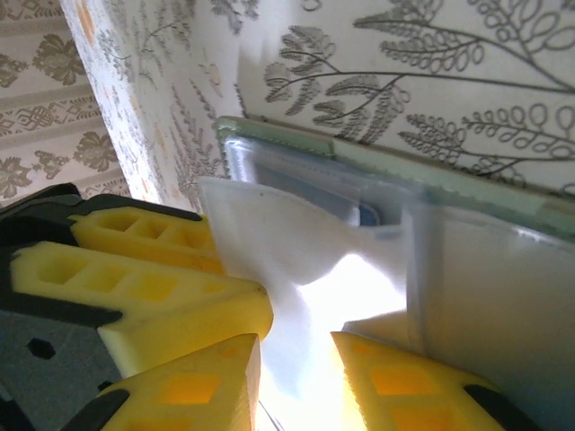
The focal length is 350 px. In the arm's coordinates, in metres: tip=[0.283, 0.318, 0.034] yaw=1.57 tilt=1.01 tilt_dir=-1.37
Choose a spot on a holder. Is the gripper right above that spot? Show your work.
Holder: at (377, 162)
Where the gripper would land: (322, 332)
Offset right in the image ≈ 0.002 m
Offset up in the image ≈ 0.050 m
Image right, in the arm's axes = (cos(yaw), sin(yaw)) = (cos(1.57), sin(1.57)) = (0.001, 1.000)
Image up, in the arm's axes = (-sin(yaw), cos(yaw)) = (-1.000, 0.001)
Move = offset right · image right + offset up · image up = 0.002 · (0.001, 1.000) + 0.050 · (-1.000, 0.001) = (-0.050, 0.002) m
Target = tip + move = (0.283, 0.318) + (-0.050, 0.002) = (0.233, 0.320) m
Length of the move = √((-0.050)² + 0.002²) = 0.050 m
Lined up (within 0.02 m)? 0.050 ≥ 0.02, so no
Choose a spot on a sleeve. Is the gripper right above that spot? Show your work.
Sleeve: at (287, 260)
Where the gripper would land: (322, 332)
Offset right in the image ≈ -0.011 m
Offset up in the image ≈ 0.020 m
Image right, in the arm's axes = (cos(yaw), sin(yaw)) = (cos(1.57), sin(1.57)) = (0.001, 1.000)
Image up, in the arm's axes = (-sin(yaw), cos(yaw)) = (-1.000, 0.001)
Move = offset right · image right + offset up · image up = -0.011 · (0.001, 1.000) + 0.020 · (-1.000, 0.001) = (-0.020, -0.011) m
Target = tip + move = (0.283, 0.318) + (-0.020, -0.011) = (0.263, 0.307) m
Length of the move = √((-0.020)² + (-0.011)²) = 0.023 m
Lined up (within 0.02 m)? 0.023 ≥ 0.02, so no
